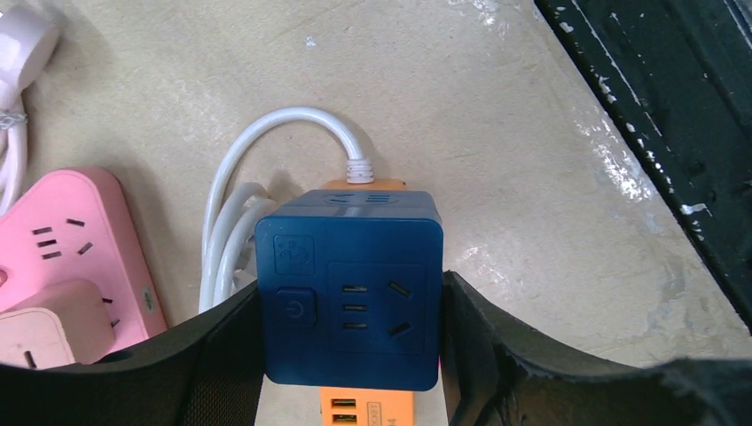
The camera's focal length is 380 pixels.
(1) If this photo were mirrored by mistake, on which side of the pink triangular socket strip @ [69, 240] would the orange power strip @ [353, 407] appear, left or right?
Solution: left
(2) If a visual-servo error is the pink triangular socket strip @ [69, 240]'s pixel position minus the orange power strip @ [353, 407]'s, does the x part of that error point left or right?
Solution: left
